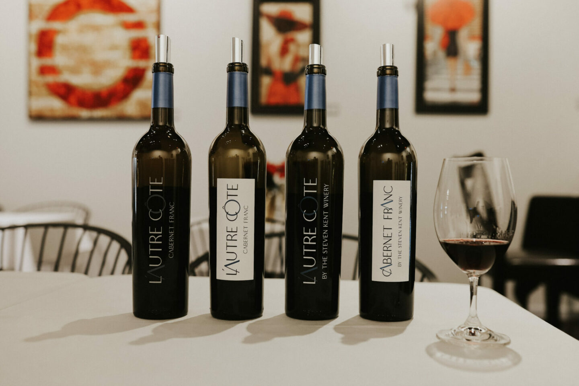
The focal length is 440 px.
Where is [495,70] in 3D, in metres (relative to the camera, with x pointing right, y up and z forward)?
(1.32, 0.78, 2.82)

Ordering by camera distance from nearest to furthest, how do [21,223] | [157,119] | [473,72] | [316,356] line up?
[316,356] < [157,119] < [21,223] < [473,72]

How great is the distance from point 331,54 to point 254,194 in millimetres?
2450

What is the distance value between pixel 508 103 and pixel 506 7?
1.98ft

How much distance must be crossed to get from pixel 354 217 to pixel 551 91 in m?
1.51

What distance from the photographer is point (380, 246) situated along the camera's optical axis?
57cm

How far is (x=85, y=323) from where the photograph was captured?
57cm

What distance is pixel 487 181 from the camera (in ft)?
1.74

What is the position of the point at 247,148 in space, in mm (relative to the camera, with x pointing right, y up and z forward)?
(-56, 59, 584)

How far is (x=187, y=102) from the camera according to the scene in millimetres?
2885

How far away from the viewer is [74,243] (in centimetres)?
228

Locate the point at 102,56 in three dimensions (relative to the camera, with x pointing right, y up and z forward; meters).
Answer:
(-1.23, 0.90, 2.91)

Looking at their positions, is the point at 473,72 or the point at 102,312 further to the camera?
the point at 473,72

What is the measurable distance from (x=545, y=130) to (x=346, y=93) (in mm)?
1306

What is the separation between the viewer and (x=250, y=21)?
112 inches

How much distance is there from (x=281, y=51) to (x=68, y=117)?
147cm

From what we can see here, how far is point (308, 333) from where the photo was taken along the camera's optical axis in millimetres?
538

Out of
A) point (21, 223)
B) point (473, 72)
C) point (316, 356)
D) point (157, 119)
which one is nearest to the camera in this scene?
point (316, 356)

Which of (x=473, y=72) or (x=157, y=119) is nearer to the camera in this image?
(x=157, y=119)

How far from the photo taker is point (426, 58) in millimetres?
2805

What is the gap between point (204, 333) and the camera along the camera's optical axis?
0.53 meters

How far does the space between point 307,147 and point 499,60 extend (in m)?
2.71

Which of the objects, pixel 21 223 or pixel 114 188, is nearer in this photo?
pixel 21 223
